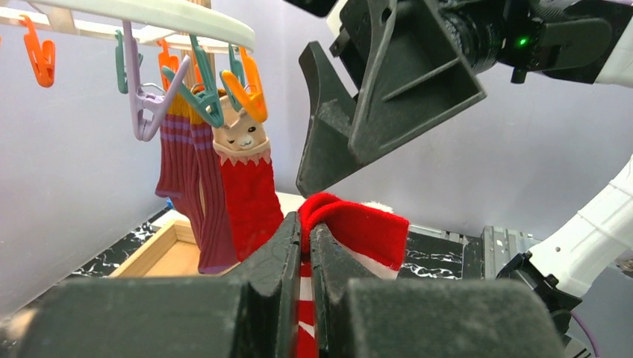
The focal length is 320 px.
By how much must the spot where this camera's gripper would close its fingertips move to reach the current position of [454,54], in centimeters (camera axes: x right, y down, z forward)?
(7.7, -8.4, 1.7)

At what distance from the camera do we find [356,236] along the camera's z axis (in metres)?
0.137

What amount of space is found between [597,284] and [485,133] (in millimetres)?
347

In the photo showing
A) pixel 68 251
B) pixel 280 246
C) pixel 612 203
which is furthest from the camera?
pixel 68 251

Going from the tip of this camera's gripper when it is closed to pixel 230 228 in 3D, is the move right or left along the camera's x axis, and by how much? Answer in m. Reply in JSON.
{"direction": "left", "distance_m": 0.123}

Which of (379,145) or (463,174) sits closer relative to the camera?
(379,145)

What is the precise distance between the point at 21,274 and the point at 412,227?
2.529 ft

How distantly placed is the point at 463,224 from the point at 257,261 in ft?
2.525

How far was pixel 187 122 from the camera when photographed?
45.3cm

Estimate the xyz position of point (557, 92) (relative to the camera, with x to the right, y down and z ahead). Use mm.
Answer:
(440, -159, 567)

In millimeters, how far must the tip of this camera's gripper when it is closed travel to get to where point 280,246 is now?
49

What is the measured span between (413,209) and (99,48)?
0.751 meters

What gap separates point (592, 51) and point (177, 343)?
0.327 m

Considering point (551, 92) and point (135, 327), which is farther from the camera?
point (551, 92)

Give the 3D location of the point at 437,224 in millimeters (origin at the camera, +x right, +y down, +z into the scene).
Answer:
(306, 102, 780)

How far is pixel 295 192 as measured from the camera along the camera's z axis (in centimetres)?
90.7

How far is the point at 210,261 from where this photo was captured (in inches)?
20.89

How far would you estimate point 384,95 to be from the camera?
159mm

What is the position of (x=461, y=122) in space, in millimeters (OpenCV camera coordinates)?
(306, -121, 649)

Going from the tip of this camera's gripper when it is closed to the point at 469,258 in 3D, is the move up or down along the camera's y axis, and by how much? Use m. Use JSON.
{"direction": "down", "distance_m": 0.143}

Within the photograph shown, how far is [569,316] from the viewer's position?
1.357 ft

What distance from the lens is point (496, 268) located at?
633 millimetres

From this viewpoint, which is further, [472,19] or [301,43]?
[301,43]

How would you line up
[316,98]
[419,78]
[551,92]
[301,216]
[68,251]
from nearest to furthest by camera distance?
1. [301,216]
2. [419,78]
3. [316,98]
4. [551,92]
5. [68,251]

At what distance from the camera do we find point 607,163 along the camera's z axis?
1.938ft

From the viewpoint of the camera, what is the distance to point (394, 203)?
796 millimetres
